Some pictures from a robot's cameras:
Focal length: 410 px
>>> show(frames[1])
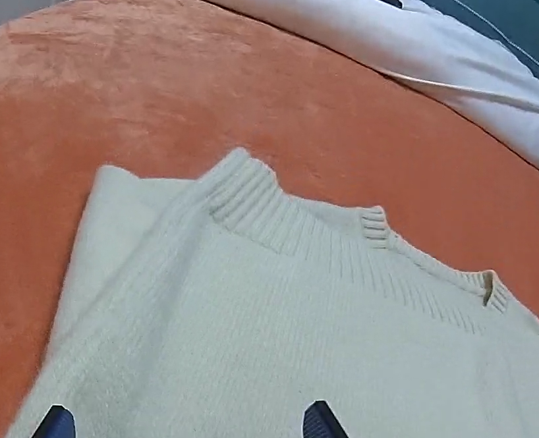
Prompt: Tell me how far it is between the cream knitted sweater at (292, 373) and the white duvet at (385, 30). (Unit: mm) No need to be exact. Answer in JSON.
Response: {"result_mm": 922}

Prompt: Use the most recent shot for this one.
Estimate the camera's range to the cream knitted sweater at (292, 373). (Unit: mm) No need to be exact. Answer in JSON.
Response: {"result_mm": 181}

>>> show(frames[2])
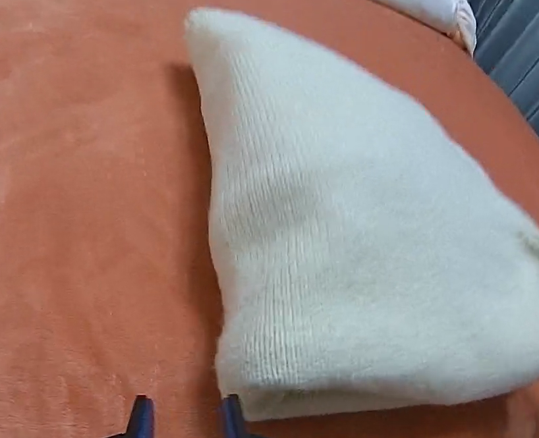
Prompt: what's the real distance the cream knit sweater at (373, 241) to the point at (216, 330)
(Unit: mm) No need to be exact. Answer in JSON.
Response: {"result_mm": 84}

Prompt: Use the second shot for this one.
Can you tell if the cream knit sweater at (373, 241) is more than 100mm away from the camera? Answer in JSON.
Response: {"result": true}

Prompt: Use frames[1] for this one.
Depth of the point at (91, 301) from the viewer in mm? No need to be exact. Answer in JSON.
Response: {"result_mm": 164}

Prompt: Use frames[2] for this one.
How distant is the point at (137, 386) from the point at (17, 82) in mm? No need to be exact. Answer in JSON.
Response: {"result_mm": 233}

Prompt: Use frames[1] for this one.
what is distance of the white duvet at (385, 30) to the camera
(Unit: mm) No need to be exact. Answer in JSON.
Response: {"result_mm": 882}

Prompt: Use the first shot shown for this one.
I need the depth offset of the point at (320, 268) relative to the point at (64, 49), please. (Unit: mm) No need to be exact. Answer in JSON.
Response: {"result_mm": -156}

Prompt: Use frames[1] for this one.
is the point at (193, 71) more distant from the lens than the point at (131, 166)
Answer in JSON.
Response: {"result": true}

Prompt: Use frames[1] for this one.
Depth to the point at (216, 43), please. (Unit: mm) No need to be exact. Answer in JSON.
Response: {"result_mm": 597}

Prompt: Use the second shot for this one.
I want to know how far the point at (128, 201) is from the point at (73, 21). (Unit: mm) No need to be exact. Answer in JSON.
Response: {"result_mm": 243}

